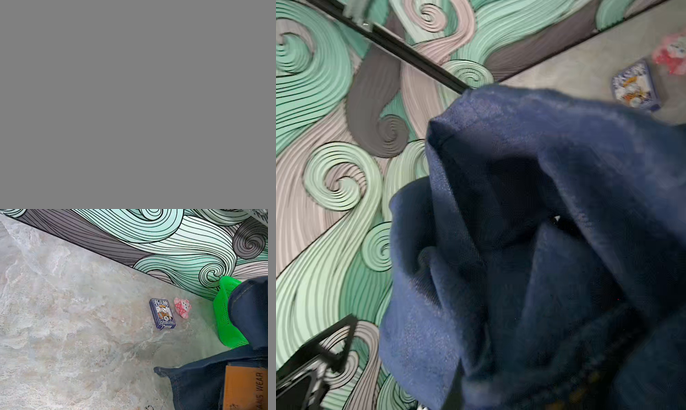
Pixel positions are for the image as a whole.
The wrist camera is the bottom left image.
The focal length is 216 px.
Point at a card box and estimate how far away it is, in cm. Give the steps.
Pixel: (163, 313)
Edge pixels: (158, 298), (167, 329)
Size in the image = sqrt((167 - 158)^2 + (329 - 298)^2) = 32 px
Physical size: about 9.6 cm
Depth = focal length * physical size / size in the image = 216 * 9.6 / 32 = 64.8 cm
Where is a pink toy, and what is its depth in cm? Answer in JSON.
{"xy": [183, 307], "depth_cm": 66.8}
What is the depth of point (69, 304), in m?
0.522
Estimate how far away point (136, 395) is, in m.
0.485
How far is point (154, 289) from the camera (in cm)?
70.5
